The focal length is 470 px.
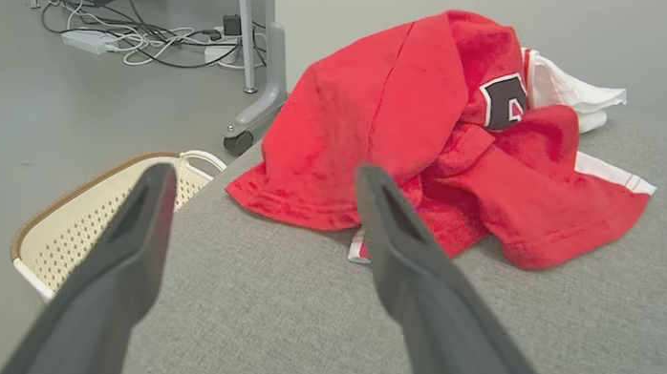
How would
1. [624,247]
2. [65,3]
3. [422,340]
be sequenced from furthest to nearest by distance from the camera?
[65,3] → [624,247] → [422,340]

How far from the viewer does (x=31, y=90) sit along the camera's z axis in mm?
1280

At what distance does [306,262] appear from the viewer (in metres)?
0.30

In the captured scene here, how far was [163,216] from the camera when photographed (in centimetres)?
8.9

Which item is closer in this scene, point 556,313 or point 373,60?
point 556,313

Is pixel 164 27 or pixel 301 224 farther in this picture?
pixel 164 27

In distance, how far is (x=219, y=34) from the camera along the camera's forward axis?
4.816ft

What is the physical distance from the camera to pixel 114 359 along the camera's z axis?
0.231 feet

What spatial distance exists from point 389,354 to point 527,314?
82 millimetres

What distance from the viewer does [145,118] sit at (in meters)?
1.16

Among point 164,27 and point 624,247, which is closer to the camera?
point 624,247

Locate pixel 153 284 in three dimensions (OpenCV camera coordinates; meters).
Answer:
(-0.033, 0.018, 0.083)

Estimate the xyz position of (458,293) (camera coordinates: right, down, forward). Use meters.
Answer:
(0.018, 0.016, 0.073)

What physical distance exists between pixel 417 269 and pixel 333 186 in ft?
0.82

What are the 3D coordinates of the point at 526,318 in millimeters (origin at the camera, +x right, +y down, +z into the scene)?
(105, 72, 275)

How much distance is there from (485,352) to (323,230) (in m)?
0.26

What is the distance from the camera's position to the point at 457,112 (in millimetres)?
304

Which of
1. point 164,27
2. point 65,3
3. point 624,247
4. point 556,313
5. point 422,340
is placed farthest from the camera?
point 65,3

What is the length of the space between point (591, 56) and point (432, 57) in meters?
0.52

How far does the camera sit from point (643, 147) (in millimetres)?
412

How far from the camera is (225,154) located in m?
1.02

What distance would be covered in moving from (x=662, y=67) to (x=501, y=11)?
0.23m

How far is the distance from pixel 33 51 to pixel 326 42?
1.18 m
